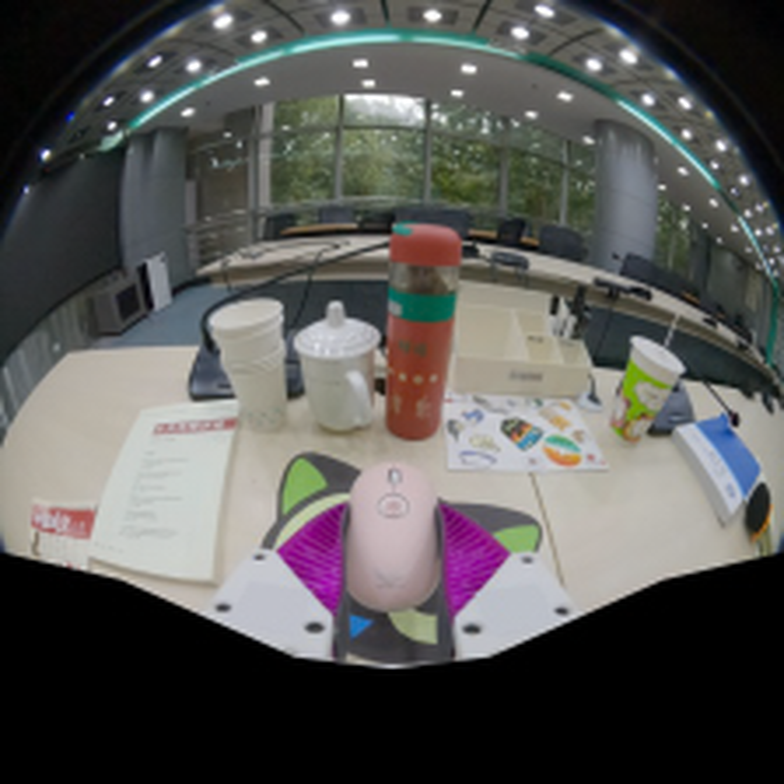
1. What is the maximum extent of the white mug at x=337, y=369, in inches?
Estimated 5.3in.
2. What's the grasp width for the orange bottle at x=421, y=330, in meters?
Probably around 0.059m.
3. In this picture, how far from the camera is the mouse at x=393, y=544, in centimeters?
About 12.8cm from the camera.
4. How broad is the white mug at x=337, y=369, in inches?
My estimate is 2.7in.
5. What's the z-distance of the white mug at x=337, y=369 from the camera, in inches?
Depth: 11.2in.
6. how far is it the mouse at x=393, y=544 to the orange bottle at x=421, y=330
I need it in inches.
About 7.4in.
